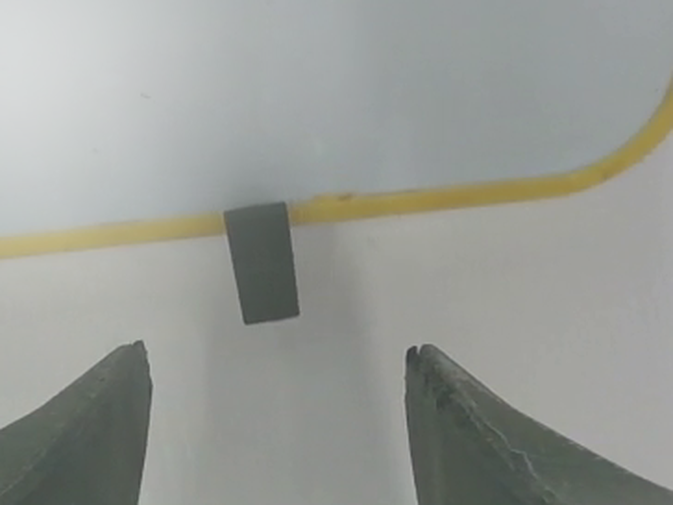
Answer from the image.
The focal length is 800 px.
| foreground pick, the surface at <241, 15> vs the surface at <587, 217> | the surface at <241, 15> |
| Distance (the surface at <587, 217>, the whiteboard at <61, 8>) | 5.6 inches |
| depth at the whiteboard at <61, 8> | 5.1 inches |
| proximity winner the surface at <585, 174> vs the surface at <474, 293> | the surface at <585, 174> |
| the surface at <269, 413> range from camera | 7.5 inches |
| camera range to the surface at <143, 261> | 7.6 inches |
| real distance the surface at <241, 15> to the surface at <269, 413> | 3.8 inches |
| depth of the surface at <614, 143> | 6.8 inches |
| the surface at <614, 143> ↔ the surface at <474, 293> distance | 2.0 inches |
